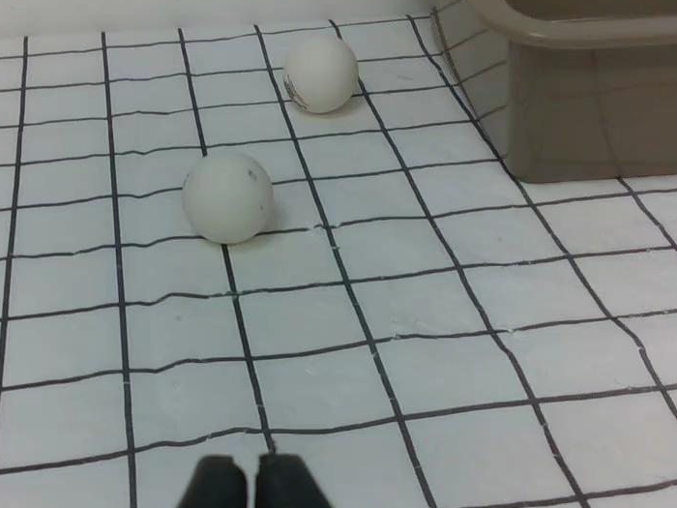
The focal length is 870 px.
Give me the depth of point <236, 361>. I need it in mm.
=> Depth: 323 mm.
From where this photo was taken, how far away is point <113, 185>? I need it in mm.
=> I'd estimate 411 mm.
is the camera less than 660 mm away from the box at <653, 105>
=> yes
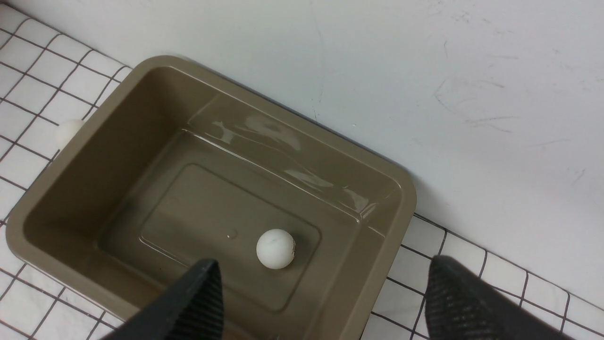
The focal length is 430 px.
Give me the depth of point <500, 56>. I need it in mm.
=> Depth: 259 mm.
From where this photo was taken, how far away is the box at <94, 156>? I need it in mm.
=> I'd estimate 402 mm.
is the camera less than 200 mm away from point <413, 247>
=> no
